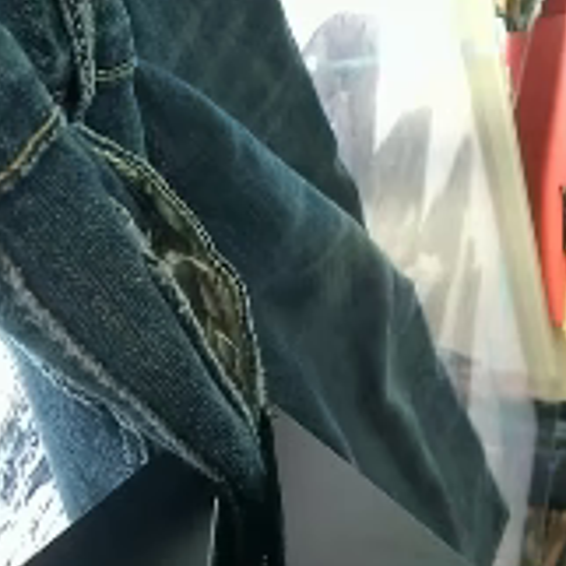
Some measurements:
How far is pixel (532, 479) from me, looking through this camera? Seen from the camera, pixel (532, 479) lies at a depth of 149.6 cm.
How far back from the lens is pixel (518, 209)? The range from the camera to pixel (518, 209) is 129.4 cm.
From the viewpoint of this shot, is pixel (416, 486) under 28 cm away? No.
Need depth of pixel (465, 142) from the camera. Pixel (465, 142) appears at a camera distance of 103.1 cm.
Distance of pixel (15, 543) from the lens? The distance from the camera to pixel (15, 543) is 34.8 cm.
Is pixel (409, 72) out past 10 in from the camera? Yes.
